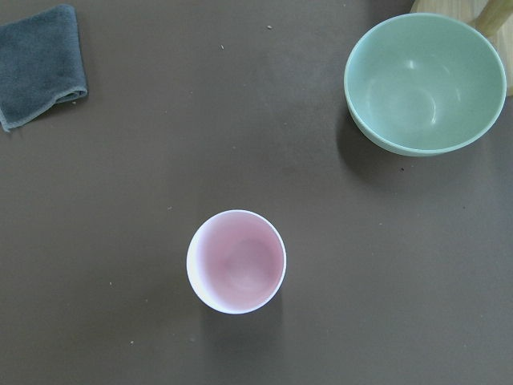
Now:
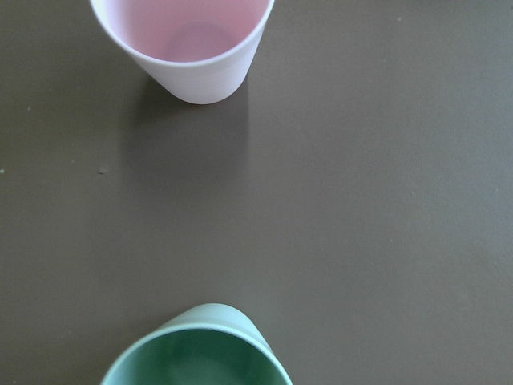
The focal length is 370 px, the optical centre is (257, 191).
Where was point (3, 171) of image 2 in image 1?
[132, 342]
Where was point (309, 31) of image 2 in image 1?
[319, 237]
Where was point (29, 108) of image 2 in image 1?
[146, 300]
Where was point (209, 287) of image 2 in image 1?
out of view
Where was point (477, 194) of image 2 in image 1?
[449, 350]
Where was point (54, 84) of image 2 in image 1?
[161, 283]
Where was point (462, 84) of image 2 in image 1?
[430, 268]
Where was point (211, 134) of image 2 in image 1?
[258, 312]
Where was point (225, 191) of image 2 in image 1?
[269, 352]
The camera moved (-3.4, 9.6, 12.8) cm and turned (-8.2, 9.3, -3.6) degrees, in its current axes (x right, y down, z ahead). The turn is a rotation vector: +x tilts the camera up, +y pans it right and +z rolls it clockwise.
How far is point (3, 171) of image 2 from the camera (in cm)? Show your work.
Same point in image 1: (132, 342)
Lens distortion: small
With the camera's turn undone = (132, 342) rotated by (8.2, -9.3, 3.6) degrees = (60, 282)
Disparity in y = 282 − 171 = 111 px
Pixels from centre = 282 − 191 = 91 px
Depth = (focal length × move down − pixels from centre × move ahead) / disparity = (370 × 9.6 − 91 × 12.8) / 111 = (3552 − 1164.8) / 111 = 2387.2 / 111 = 21.5 cm
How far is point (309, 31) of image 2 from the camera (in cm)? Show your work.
Same point in image 1: (319, 237)
Lens distortion: small
With the camera's turn undone = (319, 237) rotated by (8.2, -9.3, 3.6) degrees = (257, 185)
Disparity in y = 185 − 31 = 154 px
Pixels from centre = 185 − 191 = -6 px
Depth = (focal length × move down − pixels from centre × move ahead) / disparity = (370 × 9.6 − (-6) × 12.8) / 154 = (3552 − (-76.8)) / 154 = 3628.8 / 154 = 23.6 cm
